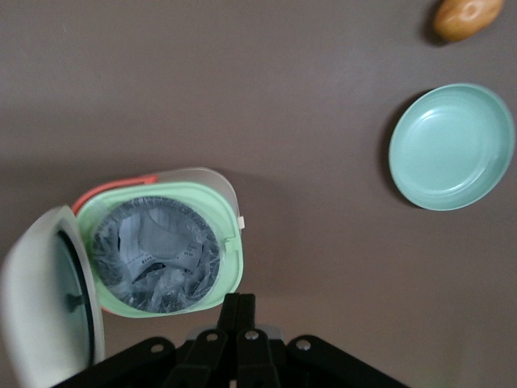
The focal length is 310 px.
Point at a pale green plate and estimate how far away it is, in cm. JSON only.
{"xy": [451, 145], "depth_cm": 50.1}
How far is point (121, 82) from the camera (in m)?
0.47
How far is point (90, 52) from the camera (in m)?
0.45
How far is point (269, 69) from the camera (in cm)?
47.0
